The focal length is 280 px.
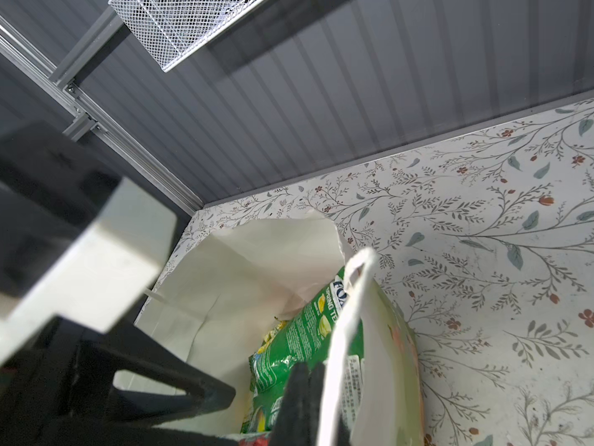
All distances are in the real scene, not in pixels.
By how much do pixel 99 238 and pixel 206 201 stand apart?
0.966 meters

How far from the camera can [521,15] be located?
1.275ft

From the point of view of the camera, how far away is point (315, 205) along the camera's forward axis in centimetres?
62.9

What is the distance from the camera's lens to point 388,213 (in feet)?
1.641

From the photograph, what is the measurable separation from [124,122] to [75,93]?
0.381 feet

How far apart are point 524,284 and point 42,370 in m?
0.425

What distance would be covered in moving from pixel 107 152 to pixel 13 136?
2.883 feet

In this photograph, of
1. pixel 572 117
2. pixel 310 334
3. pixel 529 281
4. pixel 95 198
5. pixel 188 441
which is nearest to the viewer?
pixel 95 198

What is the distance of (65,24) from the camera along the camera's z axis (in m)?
0.603

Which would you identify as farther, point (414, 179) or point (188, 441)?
point (414, 179)

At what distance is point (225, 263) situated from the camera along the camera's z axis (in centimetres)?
27.8

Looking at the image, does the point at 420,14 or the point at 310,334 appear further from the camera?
the point at 420,14

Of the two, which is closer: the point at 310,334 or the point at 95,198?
the point at 95,198

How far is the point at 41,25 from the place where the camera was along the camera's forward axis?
62.3cm

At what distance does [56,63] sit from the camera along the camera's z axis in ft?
2.256

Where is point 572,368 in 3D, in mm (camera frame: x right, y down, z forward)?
(268, 132, 264)

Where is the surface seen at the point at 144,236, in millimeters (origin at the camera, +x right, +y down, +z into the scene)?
(-41, 3, 78)

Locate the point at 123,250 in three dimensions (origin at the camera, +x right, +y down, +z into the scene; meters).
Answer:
(-0.042, 0.006, 0.070)

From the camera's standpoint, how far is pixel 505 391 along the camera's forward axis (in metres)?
0.282

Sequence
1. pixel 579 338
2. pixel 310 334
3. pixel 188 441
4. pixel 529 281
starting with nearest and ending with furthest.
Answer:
pixel 188 441, pixel 310 334, pixel 579 338, pixel 529 281

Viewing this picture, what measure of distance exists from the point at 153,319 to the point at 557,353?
394 mm

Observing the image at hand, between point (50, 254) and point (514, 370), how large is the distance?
15.21 inches

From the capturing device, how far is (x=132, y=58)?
2.064ft
